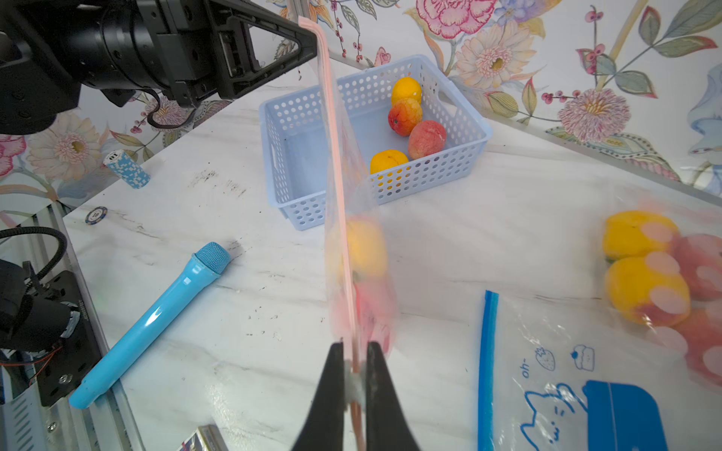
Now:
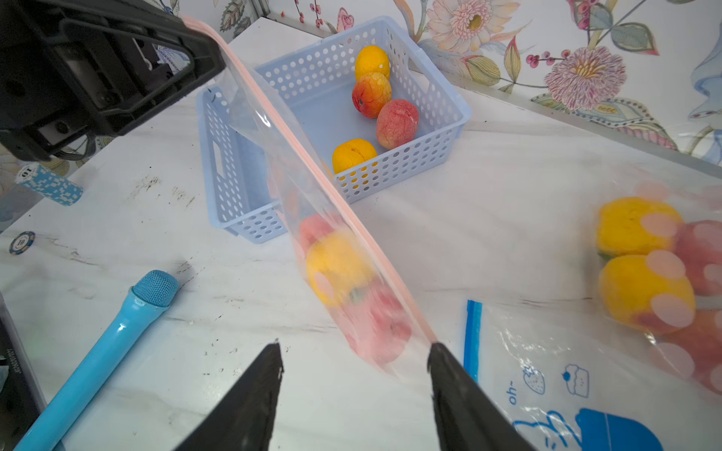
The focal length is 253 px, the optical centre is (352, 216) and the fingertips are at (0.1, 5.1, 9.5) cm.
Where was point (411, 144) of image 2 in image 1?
[441, 154]
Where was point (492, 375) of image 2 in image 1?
[506, 353]
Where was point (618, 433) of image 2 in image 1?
[619, 398]
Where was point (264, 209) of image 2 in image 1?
[313, 196]
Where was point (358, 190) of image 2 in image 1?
[390, 192]
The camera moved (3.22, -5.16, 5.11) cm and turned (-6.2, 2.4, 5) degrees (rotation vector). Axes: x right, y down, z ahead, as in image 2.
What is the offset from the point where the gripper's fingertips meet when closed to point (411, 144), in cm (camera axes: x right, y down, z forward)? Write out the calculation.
Same point in image 1: (441, 154)
Lens distortion: small
Without the rotation = (441, 154) rotated by (6.2, -2.4, -5) degrees = (425, 118)
Shift in y = 118 − 144 = -26 px
Pixels from centre = 118 − 216 = -98 px
Depth = (focal length × move down − pixels from centre × move ahead) ÷ shift = (253 × (-5.16) − (-98) × 5.11) ÷ (-26) = (-1305.48 − (-500.78)) ÷ (-26) = -804.7 ÷ (-26) = 31.0 cm
Right of the camera ≈ 7.3 cm
Down from the camera ≈ -8.2 cm
Offset = (right, down, depth) − fingertips = (7.3, -8.2, 31.0) − (0.1, 5.1, 9.5) = (7.2, -13.3, 21.5) cm
Between the fingers? no
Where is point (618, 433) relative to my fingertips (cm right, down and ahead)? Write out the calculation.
Same point in image 1: (619, 398)
Lens distortion: small
Without the rotation = (619, 398) rotated by (6.2, -2.4, -5) degrees = (594, 333)
Shift in y = 333 − 433 = -100 px
Pixels from centre = 333 − 216 = 117 px
Depth = (focal length × move down − pixels from centre × move ahead) ÷ shift = (253 × (-5.16) − 117 × 5.11) ÷ (-100) = (-1305.48 − 597.87) ÷ (-100) = -1903.35 ÷ (-100) = 19.0 cm
Right of the camera ≈ 20.0 cm
Down from the camera ≈ 15.2 cm
Offset = (right, down, depth) − fingertips = (20.0, 15.2, 19.0) − (0.1, 5.1, 9.5) = (19.9, 10.1, 9.5) cm
Between the fingers? no
